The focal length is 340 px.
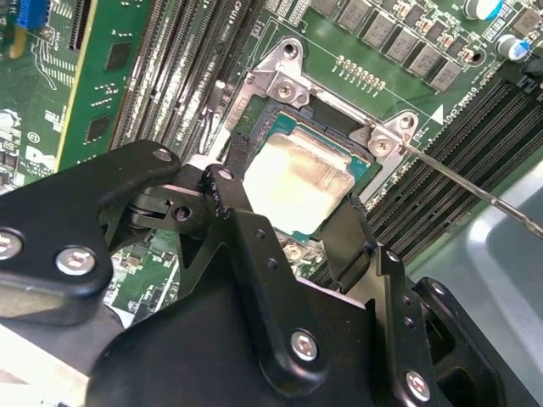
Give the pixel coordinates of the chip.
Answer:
(296, 183)

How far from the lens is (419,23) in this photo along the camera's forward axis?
11.6 centimetres

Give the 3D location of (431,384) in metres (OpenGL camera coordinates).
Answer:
(0.034, -0.038, -0.070)

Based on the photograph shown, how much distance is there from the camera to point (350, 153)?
5.60 inches

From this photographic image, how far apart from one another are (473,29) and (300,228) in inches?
4.08

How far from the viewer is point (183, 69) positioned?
0.129 m

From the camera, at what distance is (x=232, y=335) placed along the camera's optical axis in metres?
0.065

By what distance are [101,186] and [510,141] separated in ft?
0.504

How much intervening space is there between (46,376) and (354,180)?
0.124m

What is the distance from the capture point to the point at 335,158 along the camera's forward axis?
142mm

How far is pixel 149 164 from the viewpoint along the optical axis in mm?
96

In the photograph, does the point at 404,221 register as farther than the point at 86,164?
Yes

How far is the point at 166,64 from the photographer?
0.128 metres

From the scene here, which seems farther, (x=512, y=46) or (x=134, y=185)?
(x=512, y=46)

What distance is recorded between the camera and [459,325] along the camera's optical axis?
0.324ft

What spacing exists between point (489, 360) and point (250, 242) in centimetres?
7.2

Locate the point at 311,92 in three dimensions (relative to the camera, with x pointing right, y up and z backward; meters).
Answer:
(0.016, 0.042, -0.128)

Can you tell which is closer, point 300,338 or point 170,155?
point 300,338
